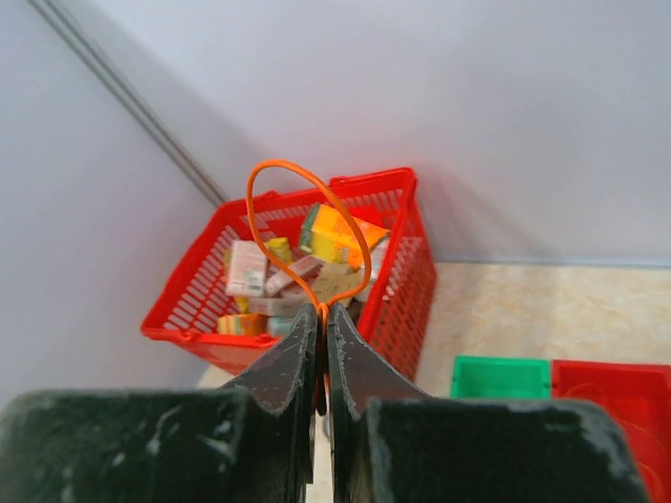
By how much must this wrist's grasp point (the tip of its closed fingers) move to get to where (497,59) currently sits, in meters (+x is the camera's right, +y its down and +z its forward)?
(0.194, -0.249, 0.328)

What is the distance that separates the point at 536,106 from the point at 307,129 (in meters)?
0.36

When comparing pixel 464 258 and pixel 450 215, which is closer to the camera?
pixel 450 215

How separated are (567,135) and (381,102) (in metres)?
0.25

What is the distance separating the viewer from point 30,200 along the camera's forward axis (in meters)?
0.69

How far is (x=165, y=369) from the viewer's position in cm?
89.8

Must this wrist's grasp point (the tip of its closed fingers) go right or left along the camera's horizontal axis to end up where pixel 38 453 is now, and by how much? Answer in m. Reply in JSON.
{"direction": "left", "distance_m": 0.018}

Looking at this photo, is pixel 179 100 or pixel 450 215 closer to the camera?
pixel 450 215

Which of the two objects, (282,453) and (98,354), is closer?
(282,453)

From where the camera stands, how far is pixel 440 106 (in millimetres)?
558

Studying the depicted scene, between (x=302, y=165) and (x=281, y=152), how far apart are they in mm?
46

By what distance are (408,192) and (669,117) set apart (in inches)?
12.14

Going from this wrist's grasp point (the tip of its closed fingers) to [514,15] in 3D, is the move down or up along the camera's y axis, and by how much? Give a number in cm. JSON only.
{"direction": "up", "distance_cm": 27.7}

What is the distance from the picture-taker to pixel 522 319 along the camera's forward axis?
0.65 meters

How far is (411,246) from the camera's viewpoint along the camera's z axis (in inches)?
24.52

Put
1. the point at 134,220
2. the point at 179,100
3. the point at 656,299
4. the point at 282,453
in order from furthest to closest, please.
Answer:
the point at 134,220 → the point at 179,100 → the point at 656,299 → the point at 282,453

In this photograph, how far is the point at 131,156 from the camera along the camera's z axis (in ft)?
2.71

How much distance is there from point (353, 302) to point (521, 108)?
0.36 m

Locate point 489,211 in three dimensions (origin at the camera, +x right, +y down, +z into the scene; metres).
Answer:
(0.251, -0.072, 0.670)

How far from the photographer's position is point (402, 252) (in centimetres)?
59.5

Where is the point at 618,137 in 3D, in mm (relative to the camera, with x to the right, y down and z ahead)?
(341, -141, 489)

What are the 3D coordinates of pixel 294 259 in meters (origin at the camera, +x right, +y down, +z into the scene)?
(-0.088, 0.009, 0.879)

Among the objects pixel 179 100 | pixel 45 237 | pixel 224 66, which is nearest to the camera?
pixel 224 66

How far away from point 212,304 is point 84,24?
554 mm

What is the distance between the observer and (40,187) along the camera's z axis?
2.301 ft

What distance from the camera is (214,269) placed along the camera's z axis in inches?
32.64

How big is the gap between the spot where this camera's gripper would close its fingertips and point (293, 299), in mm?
617
